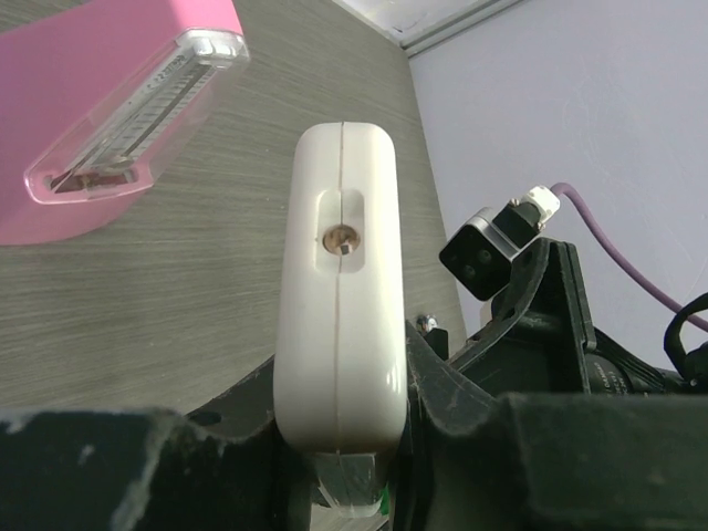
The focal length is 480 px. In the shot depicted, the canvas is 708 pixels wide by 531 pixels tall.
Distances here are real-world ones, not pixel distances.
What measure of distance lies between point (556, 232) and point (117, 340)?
0.678m

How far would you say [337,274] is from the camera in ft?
0.210

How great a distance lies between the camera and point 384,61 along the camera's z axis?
0.809 meters

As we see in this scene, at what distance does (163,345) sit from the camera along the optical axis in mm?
376

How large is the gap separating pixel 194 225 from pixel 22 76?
0.625 ft

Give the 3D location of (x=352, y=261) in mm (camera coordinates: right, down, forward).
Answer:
(0, -1, 65)

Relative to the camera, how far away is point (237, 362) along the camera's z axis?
1.412ft

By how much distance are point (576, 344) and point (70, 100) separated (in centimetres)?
25.5

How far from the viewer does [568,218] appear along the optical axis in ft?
2.536

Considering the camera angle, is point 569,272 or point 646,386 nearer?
point 569,272

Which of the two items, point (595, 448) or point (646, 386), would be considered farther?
point (646, 386)

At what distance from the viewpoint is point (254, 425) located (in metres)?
0.067

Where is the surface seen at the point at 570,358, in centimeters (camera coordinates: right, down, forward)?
(8.3, 3.6, 18.0)

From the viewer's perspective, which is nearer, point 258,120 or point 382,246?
point 382,246

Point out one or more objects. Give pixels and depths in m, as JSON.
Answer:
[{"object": "pink box", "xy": [87, 122], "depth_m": 0.238}, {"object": "white remote control", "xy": [342, 277], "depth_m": 0.064}]

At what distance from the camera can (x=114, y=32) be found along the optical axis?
216 mm

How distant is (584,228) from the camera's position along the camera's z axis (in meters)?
0.758

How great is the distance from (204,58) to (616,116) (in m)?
0.718
